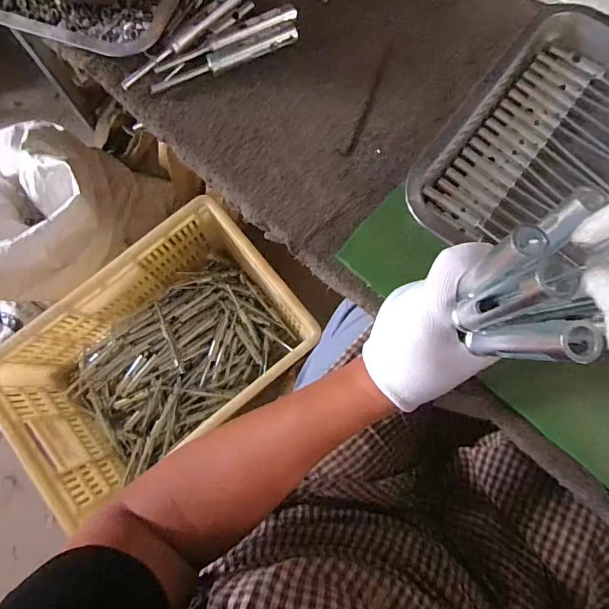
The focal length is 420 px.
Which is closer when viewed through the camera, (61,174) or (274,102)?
(274,102)

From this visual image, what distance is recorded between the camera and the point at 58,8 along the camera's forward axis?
36.9cm

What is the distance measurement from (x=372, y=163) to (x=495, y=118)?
11.4 centimetres

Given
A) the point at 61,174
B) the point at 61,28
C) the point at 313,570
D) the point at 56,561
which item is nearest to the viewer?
the point at 56,561

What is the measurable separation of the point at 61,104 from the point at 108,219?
0.49 m

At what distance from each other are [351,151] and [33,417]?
66.3cm

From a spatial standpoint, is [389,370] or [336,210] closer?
[389,370]

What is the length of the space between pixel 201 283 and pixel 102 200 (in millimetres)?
242

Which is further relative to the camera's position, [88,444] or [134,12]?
[88,444]

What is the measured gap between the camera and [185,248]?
2.574 ft

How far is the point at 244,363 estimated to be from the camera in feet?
2.83

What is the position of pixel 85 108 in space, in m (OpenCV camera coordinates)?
(-0.469, -0.420, 0.870)

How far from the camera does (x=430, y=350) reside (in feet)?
0.92

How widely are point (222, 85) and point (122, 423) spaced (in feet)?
2.24

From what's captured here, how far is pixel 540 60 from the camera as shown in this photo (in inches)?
15.25

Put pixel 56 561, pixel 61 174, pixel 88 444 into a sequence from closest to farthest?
1. pixel 56 561
2. pixel 61 174
3. pixel 88 444

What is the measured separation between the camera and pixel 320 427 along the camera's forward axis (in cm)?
30.8

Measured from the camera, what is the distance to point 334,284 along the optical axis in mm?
359

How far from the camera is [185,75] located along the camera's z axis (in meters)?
0.38

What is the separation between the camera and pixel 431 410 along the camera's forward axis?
511 mm

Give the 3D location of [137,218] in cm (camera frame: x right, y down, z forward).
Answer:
(-34.9, -18.2, 86.1)

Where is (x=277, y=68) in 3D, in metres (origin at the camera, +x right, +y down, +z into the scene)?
(-0.026, -0.222, 0.387)

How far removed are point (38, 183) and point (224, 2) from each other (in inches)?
19.51
